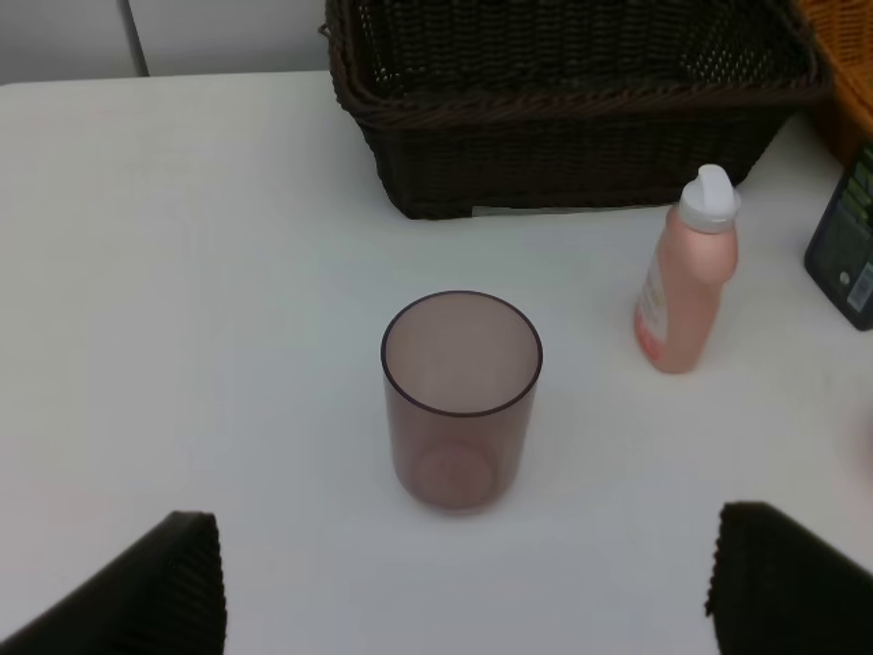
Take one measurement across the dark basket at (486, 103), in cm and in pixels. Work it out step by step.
True span ~ 26.1 cm
Opposite edges: (347, 109), (794, 109)
Span in the image = 794 - 347 = 447 px
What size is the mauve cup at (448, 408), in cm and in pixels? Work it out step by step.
True span ~ 10.6 cm
Opposite edges: (427, 503), (476, 292)
Span in the image = sqrt((476 - 427)**2 + (503 - 292)**2) = 217 px
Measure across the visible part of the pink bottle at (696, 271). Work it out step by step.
True span ~ 4.0 cm
Opposite edges: (654, 257), (725, 281)
Span in the image = sqrt((725 - 654)**2 + (281 - 257)**2) = 75 px
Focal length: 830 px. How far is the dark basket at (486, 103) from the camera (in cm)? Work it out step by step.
Depth = focal length * true span / span in the image = 830 * 26.1 / 447 = 48.5 cm
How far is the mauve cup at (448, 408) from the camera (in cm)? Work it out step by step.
Depth = focal length * true span / span in the image = 830 * 10.6 / 217 = 40.5 cm
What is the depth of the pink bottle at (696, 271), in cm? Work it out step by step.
Depth = focal length * true span / span in the image = 830 * 4.0 / 75 = 44.3 cm
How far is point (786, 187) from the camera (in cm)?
58.3
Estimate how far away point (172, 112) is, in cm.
62.1
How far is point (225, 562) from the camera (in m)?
0.392
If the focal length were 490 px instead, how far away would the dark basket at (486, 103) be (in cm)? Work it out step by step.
Depth = focal length * true span / span in the image = 490 * 26.1 / 447 = 28.6 cm
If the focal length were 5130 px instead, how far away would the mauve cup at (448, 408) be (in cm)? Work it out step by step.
Depth = focal length * true span / span in the image = 5130 * 10.6 / 217 = 250.6 cm
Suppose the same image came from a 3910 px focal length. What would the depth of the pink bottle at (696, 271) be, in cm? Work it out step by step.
Depth = focal length * true span / span in the image = 3910 * 4.0 / 75 = 208.5 cm
